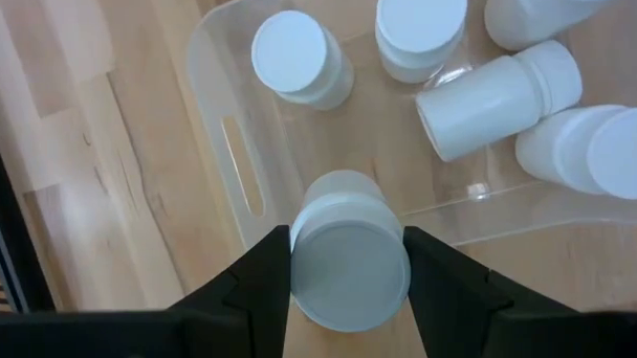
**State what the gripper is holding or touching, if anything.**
The gripper is holding a white bottle with a round cap.

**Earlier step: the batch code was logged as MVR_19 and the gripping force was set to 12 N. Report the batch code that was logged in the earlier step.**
The batch code was logged as MVR_19.

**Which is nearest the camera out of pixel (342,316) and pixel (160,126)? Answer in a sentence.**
The nearer to the camera, of pixel (342,316) and pixel (160,126), is pixel (342,316).

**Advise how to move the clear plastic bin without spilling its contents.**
Keep it level and lift it slowly, supporting it from both sides.

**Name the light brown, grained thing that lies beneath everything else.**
A wooden surface

